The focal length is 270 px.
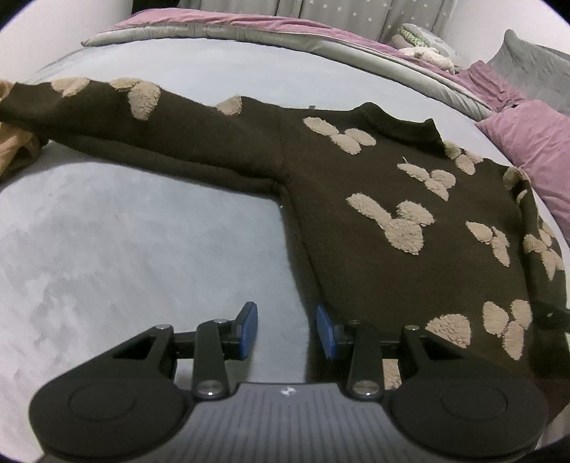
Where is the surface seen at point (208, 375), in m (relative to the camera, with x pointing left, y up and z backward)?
(0.023, -0.036, -0.065)

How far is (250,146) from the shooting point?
232 millimetres

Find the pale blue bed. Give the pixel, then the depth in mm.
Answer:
(142, 249), 174 mm

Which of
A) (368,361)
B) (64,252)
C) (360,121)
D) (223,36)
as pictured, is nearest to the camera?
(368,361)

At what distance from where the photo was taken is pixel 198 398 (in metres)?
0.056

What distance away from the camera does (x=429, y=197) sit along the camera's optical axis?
0.284m

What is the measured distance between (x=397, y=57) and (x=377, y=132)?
2.335 feet

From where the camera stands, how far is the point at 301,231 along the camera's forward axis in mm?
202

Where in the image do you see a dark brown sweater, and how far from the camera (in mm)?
(356,256), 195 mm

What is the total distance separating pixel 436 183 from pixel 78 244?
15.90 inches

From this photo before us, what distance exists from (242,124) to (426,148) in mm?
293

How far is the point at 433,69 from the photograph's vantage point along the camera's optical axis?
30.29 inches

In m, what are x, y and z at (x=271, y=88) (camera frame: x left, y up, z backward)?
(0.035, 0.293, -0.426)

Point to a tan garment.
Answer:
(14, 150)

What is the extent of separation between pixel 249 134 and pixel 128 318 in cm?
19.6

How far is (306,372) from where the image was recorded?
0.147 meters

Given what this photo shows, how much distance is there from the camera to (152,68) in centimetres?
43.9

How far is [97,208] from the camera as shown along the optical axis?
18.5 cm

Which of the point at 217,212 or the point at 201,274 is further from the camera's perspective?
the point at 217,212

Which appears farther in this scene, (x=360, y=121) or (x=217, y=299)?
(x=360, y=121)
